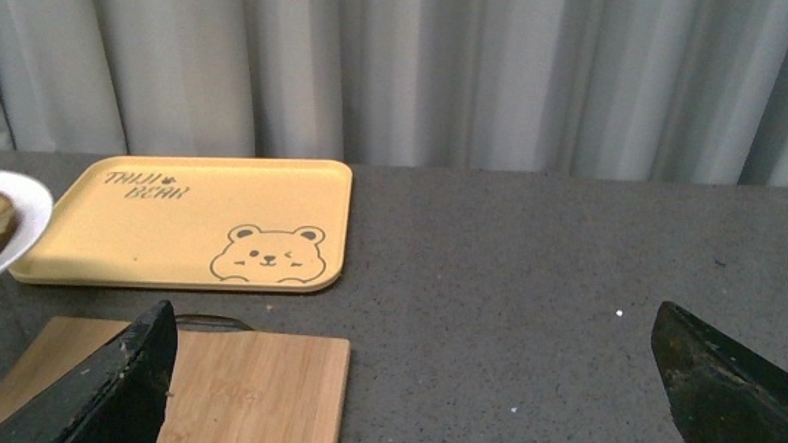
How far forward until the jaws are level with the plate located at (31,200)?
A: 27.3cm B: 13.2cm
A
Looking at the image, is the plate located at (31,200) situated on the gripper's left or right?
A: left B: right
A
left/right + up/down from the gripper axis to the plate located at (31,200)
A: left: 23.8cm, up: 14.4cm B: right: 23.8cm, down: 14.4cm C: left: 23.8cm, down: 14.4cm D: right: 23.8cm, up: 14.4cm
C
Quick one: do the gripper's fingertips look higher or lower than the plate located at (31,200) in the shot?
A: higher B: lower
B
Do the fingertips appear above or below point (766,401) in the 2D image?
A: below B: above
B
